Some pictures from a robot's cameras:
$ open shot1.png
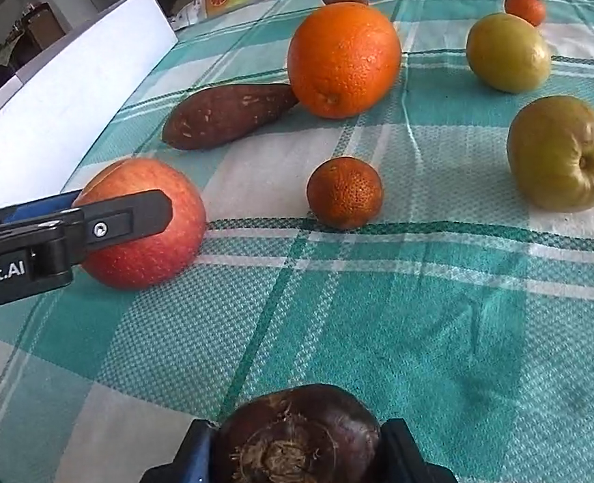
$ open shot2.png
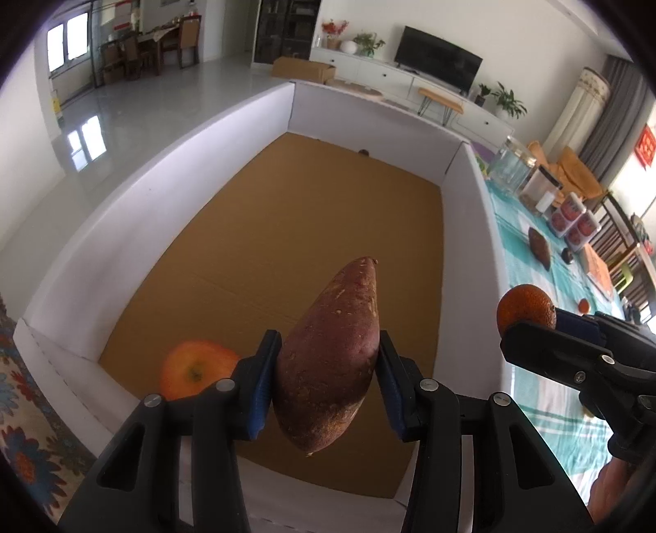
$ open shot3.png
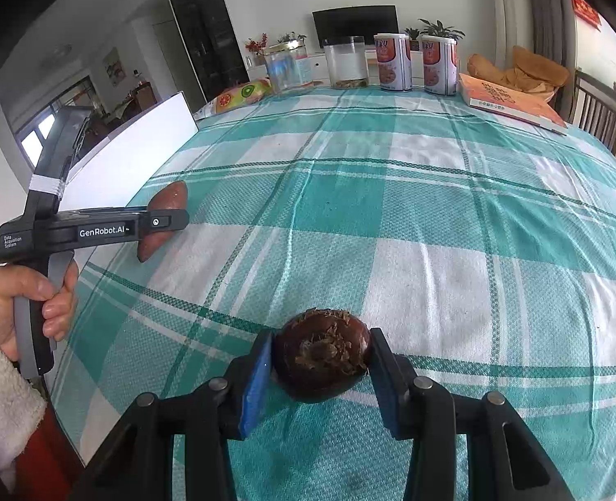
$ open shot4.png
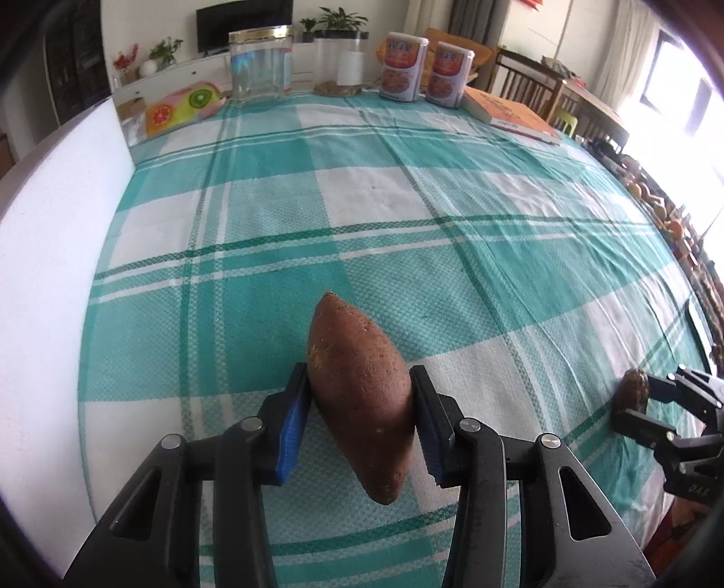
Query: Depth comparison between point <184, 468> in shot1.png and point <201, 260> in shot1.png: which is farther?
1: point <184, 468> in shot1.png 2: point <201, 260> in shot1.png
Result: 2
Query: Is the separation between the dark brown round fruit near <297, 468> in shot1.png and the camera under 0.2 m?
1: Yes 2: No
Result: 1
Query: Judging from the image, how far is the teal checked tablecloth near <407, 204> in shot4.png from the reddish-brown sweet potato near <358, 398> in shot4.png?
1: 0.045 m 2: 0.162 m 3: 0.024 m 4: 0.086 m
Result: 2
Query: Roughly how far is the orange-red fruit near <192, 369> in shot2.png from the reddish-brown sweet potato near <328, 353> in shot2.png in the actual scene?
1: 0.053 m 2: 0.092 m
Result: 2
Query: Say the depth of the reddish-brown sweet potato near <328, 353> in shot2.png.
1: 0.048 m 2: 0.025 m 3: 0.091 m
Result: 3
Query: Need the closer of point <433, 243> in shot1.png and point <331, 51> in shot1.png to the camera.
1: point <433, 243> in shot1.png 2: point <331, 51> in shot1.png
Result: 1
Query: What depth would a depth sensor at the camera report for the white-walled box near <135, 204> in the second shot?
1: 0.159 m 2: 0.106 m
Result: 1
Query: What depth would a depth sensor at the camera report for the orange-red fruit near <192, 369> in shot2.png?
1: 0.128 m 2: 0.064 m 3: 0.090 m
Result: 1
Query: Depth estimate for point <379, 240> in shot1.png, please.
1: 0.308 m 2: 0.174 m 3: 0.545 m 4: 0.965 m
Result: 2
